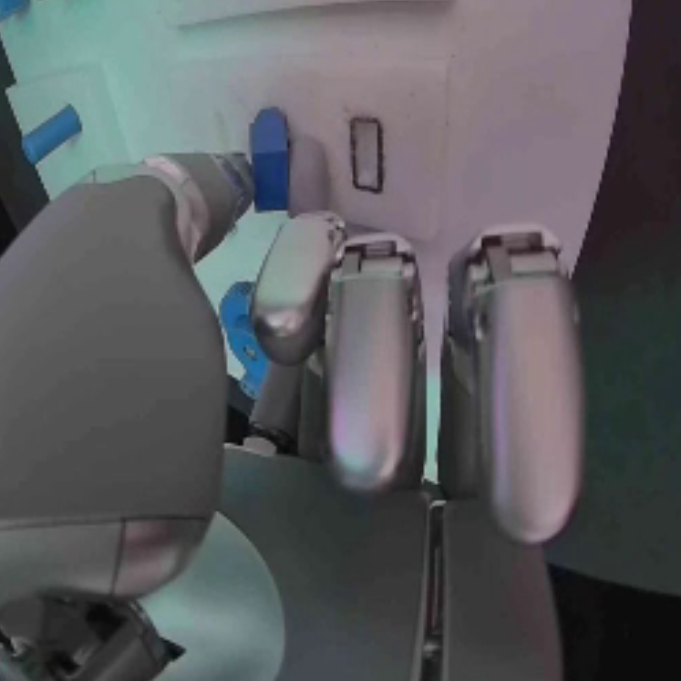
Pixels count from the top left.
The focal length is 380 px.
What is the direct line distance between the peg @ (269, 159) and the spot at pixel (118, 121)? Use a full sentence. Measured point to point, the peg @ (269, 159) and the spot at pixel (118, 121) are 12.1 cm apart.
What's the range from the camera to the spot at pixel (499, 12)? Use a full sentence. The spot at pixel (499, 12) lies at roughly 8.4 cm from the camera.
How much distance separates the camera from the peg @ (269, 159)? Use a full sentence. The peg @ (269, 159) has a depth from the camera of 12.1 cm.
